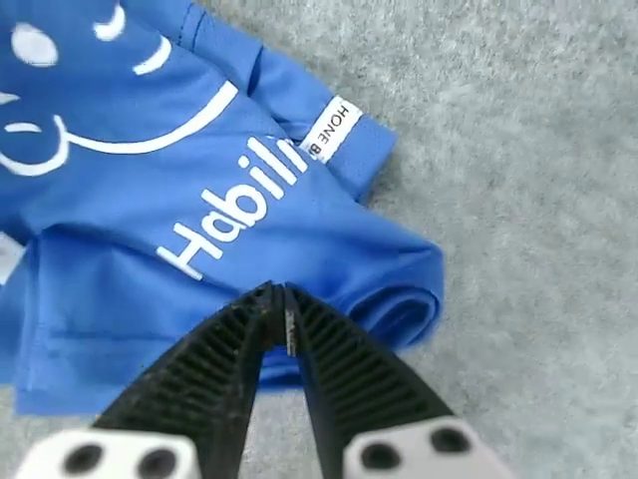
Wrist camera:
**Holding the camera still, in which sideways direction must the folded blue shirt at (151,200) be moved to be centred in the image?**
right

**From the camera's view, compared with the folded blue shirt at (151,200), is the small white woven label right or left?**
right

